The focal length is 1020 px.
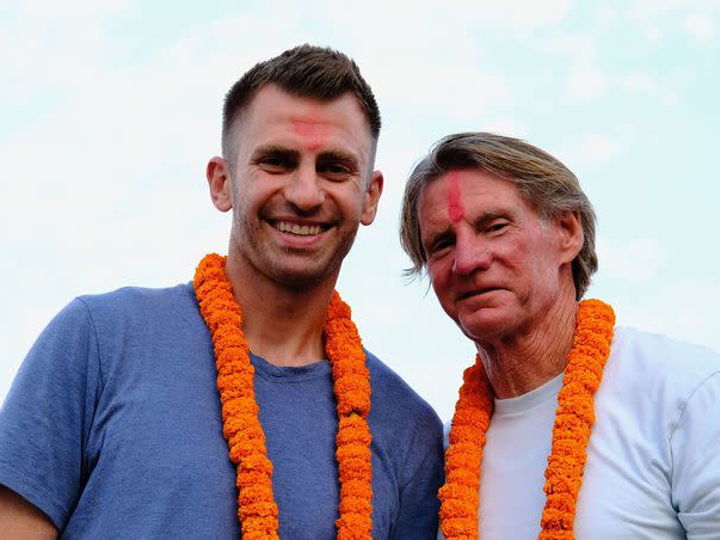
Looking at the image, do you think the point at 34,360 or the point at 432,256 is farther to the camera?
the point at 432,256

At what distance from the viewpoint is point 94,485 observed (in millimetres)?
3441

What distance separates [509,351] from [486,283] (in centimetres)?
32

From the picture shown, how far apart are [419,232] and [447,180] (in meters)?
0.34

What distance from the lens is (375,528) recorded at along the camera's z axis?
384 centimetres

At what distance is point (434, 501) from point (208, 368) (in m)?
1.08

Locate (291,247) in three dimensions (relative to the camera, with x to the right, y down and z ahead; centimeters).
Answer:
(-26, -8, 389)

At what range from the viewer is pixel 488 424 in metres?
4.20

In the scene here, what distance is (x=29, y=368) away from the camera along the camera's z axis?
3559mm

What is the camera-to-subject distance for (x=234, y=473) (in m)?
3.60

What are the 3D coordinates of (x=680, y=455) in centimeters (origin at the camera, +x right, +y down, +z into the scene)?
(109, 63, 346)

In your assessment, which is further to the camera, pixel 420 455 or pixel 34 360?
pixel 420 455

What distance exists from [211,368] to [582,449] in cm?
139

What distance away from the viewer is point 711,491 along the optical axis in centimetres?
333

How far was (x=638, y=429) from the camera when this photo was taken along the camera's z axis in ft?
12.0

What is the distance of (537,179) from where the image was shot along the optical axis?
4107mm

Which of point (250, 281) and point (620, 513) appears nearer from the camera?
point (620, 513)

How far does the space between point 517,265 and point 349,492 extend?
1092 millimetres

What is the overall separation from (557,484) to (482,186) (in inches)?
48.1

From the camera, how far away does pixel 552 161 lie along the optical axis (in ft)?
13.9

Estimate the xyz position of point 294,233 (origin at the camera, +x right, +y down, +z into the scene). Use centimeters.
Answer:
(-25, -14, 392)
